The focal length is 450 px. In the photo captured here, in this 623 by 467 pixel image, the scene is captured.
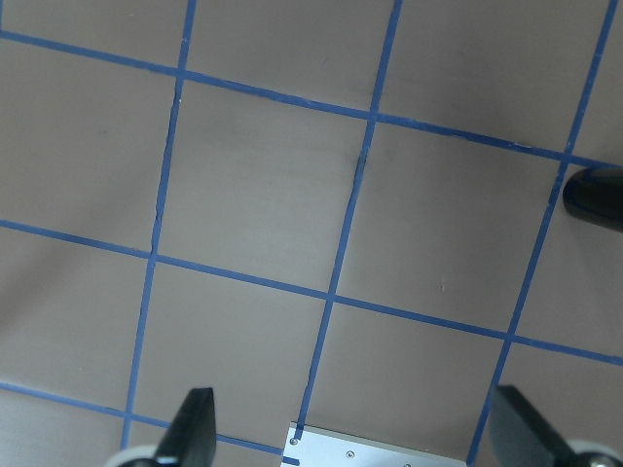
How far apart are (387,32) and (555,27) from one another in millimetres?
194

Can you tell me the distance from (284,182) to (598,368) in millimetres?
480

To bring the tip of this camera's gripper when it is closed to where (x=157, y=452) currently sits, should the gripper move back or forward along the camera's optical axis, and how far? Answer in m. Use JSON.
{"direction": "back", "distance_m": 0.048}

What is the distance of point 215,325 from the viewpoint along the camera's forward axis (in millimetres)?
608

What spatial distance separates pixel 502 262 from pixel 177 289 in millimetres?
426

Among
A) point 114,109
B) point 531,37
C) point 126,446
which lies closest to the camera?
point 531,37

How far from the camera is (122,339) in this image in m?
0.618

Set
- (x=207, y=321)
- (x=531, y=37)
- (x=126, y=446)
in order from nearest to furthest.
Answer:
1. (x=531, y=37)
2. (x=207, y=321)
3. (x=126, y=446)

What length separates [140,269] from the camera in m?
0.599

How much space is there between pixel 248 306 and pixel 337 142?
24.5cm

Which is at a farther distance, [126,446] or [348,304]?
[126,446]

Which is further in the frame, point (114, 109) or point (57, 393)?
point (57, 393)

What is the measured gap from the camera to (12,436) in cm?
65.4

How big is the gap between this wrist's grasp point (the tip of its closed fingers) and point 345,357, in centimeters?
46.1

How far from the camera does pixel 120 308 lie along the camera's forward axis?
0.610 m

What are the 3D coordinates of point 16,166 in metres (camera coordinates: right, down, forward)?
(-0.389, -0.085, 0.582)

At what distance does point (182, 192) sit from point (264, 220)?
0.111 m

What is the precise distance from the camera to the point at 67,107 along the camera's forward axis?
0.566 m

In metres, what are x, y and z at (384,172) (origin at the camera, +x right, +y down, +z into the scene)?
(0.086, -0.075, 0.562)

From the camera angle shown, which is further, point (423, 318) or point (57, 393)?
point (57, 393)

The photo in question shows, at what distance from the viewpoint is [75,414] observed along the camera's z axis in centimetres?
64.3

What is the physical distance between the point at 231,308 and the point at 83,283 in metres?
0.203

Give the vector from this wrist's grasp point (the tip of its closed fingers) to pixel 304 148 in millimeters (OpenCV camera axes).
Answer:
(-26, -163, 400)

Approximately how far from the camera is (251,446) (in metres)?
0.638

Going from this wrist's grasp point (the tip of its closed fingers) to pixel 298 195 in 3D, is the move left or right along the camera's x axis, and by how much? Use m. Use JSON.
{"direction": "left", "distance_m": 0.034}

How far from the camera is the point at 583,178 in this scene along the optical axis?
1.743ft

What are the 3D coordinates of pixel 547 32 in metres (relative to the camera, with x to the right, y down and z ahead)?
(0.271, -0.234, 0.524)
